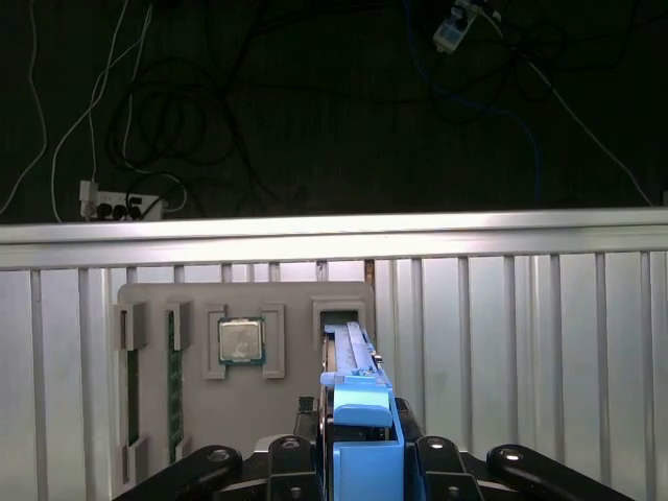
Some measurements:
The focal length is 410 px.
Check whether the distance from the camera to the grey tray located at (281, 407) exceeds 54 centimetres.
nope

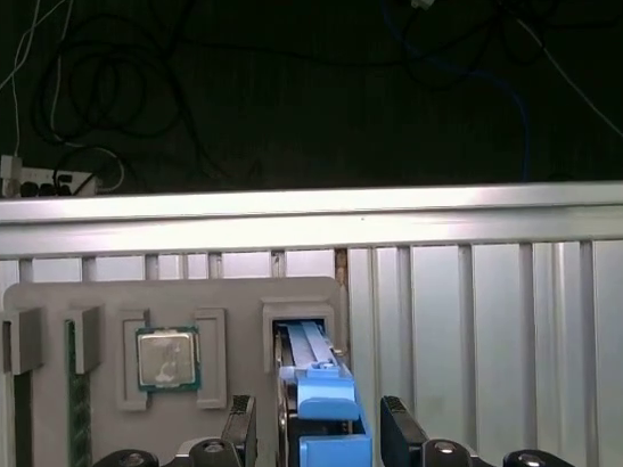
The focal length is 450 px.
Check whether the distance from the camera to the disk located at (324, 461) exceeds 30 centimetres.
nope

